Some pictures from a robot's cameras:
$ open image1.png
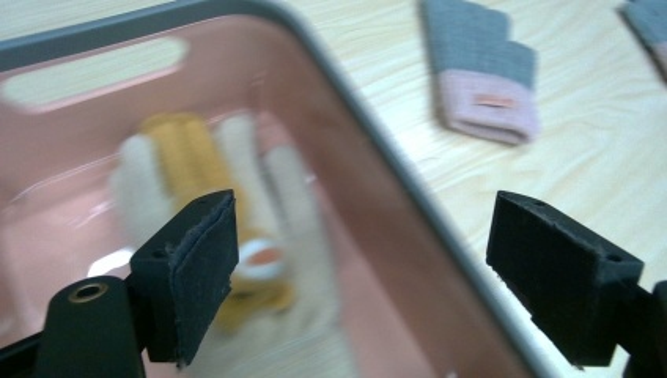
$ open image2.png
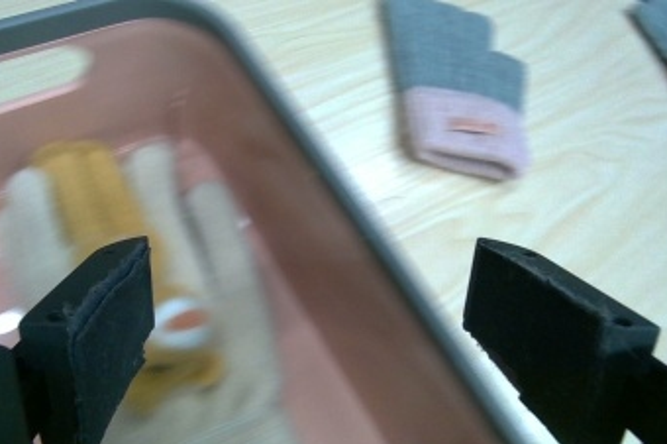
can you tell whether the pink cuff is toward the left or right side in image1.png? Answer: right
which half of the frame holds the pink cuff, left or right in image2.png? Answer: right
